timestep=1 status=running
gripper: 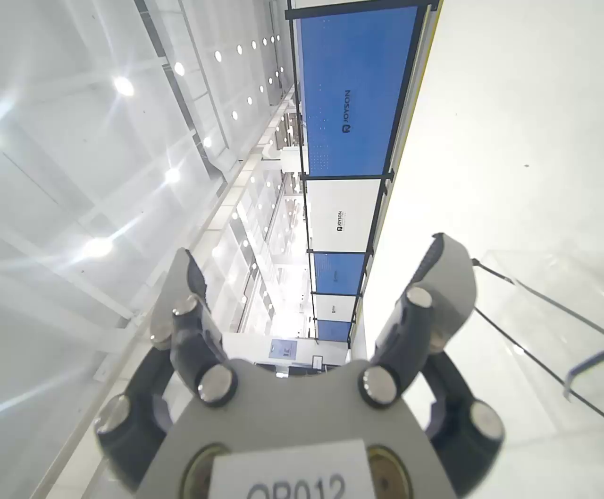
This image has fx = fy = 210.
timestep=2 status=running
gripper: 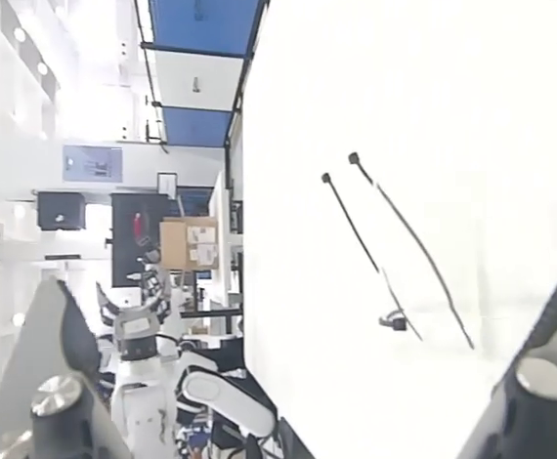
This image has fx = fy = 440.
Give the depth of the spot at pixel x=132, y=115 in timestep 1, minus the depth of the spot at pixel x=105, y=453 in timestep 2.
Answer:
8.9 ft.
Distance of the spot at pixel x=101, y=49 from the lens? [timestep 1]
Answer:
About 7.9 ft.
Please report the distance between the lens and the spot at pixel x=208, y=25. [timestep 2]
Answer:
About 10.6 ft.
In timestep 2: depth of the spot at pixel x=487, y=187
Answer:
About 0.6 ft.
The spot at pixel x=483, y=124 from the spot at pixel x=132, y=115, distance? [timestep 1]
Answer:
About 13.0 ft.
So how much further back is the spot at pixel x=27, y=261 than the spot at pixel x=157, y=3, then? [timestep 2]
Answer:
About 6.0 ft.
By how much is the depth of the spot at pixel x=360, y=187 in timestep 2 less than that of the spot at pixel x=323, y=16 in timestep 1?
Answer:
2.2 ft.
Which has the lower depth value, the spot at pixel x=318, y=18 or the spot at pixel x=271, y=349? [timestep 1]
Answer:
The spot at pixel x=318, y=18.
